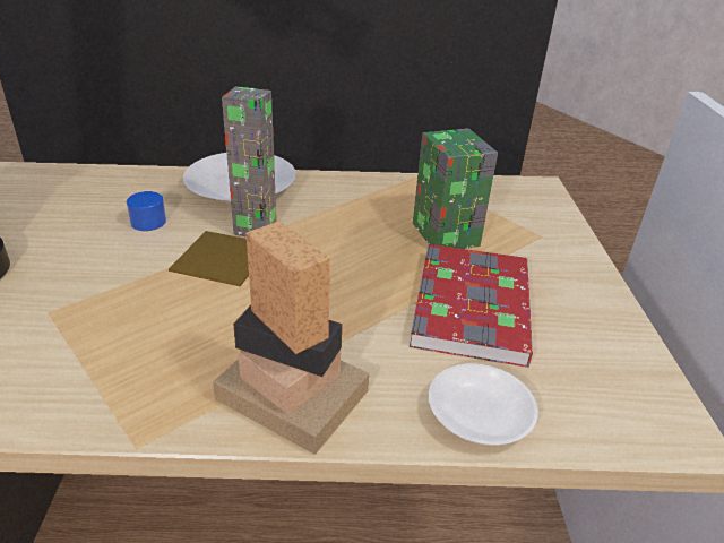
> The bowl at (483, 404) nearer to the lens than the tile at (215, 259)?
yes
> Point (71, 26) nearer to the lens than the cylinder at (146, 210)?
no
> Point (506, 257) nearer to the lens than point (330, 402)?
no
